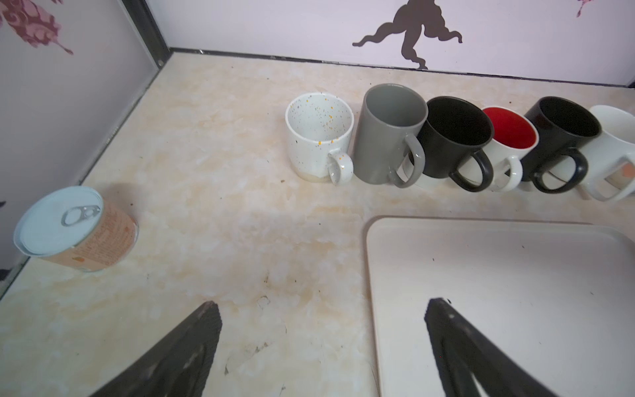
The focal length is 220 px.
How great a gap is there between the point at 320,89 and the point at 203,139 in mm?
249

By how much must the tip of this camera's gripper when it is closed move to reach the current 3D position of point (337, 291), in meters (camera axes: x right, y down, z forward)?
(0.020, 0.065, 0.174)

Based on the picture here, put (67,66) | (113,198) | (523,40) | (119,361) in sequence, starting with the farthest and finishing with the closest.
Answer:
(523,40), (67,66), (113,198), (119,361)

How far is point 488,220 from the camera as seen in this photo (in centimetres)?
32.3

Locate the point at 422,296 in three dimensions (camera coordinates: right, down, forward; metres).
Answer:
(0.122, 0.121, 0.268)

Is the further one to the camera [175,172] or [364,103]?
[175,172]

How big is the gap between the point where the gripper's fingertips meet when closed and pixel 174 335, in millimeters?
53

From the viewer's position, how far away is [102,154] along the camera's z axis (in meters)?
0.38

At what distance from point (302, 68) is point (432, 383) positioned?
54.6 centimetres

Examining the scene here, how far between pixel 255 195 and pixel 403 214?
221 mm

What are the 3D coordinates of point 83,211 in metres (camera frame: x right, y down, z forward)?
(-0.256, 0.023, 0.238)

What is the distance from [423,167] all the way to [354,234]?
0.395 feet

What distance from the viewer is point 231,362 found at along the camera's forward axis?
229 millimetres

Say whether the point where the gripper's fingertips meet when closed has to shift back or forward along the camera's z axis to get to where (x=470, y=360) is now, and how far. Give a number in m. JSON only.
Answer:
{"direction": "back", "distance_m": 0.021}

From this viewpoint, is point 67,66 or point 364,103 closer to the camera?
point 364,103

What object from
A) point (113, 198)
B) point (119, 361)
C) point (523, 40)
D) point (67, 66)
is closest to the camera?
point (119, 361)

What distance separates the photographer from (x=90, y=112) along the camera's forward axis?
38.9 centimetres

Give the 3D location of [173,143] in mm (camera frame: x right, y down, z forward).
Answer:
(-248, -71, 372)

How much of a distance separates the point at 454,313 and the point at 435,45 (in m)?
0.61

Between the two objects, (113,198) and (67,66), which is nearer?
(113,198)

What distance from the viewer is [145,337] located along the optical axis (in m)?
0.23

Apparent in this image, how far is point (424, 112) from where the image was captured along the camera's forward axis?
10.96 inches

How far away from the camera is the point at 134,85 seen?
472 mm

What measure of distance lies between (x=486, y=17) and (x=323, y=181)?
51.4 cm

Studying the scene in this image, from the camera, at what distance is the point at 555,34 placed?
503 mm

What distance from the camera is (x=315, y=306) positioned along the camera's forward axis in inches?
10.18

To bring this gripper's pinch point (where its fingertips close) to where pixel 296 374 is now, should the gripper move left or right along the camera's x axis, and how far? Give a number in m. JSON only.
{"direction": "left", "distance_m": 0.025}
